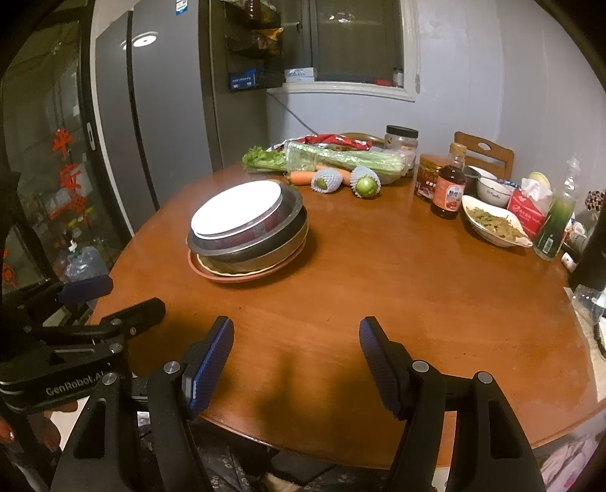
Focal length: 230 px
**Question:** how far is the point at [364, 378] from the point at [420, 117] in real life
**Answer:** 58.6 inches

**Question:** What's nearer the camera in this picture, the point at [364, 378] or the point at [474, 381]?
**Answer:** the point at [474, 381]

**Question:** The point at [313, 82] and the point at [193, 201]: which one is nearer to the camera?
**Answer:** the point at [193, 201]

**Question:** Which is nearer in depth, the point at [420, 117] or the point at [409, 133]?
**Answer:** the point at [409, 133]

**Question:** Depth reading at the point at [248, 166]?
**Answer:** 22.1 inches

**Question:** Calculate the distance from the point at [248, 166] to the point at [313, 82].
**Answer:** 40.5 inches

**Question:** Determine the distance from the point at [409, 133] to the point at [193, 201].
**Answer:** 22.3 inches

